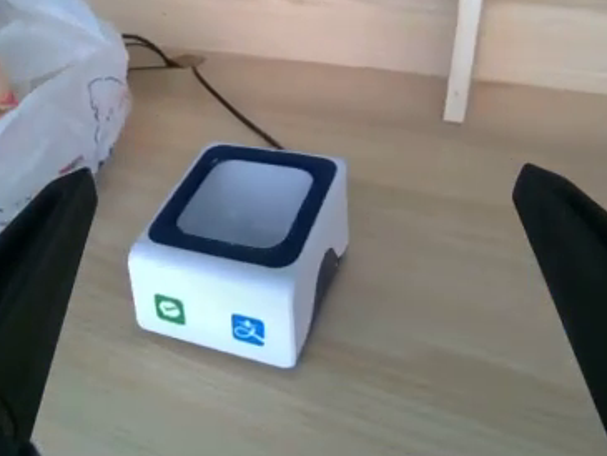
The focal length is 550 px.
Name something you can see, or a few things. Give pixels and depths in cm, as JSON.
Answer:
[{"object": "scanner box", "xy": [236, 255], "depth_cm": 27.9}]

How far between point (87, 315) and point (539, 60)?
0.472m

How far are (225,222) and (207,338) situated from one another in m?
0.064

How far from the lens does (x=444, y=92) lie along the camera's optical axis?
55.9 centimetres

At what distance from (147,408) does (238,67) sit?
1.506ft

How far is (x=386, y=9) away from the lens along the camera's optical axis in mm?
560

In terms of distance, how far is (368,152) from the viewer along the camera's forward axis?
47.5cm

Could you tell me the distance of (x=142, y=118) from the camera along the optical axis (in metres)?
0.543

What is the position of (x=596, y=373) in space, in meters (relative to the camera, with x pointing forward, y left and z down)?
(0.098, -0.050, 0.025)

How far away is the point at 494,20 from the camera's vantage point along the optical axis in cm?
53.0

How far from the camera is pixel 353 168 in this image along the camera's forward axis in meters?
0.453

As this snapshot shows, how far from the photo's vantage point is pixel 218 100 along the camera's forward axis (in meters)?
0.571

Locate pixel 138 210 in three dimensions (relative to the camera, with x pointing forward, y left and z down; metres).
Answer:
(0.417, 0.128, -0.013)

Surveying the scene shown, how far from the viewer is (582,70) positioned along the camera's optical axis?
1.750 ft

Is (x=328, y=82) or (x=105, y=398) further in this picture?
(x=328, y=82)

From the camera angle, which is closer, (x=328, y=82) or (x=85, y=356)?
(x=85, y=356)

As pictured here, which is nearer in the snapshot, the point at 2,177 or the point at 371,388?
the point at 371,388

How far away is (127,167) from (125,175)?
0.013 metres
